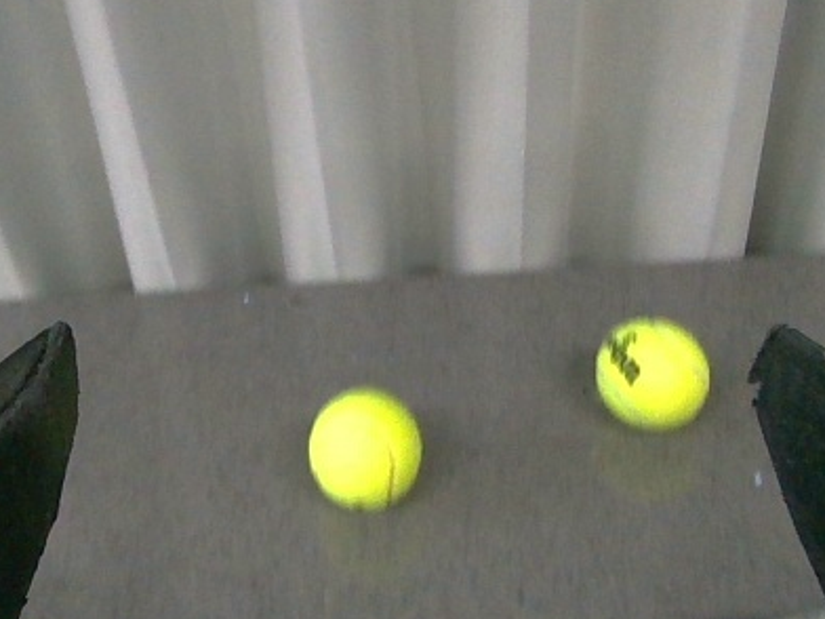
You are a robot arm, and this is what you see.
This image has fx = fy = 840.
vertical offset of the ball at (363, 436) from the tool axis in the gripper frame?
down by 11.5 in
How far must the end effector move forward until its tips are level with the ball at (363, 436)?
10.3 in
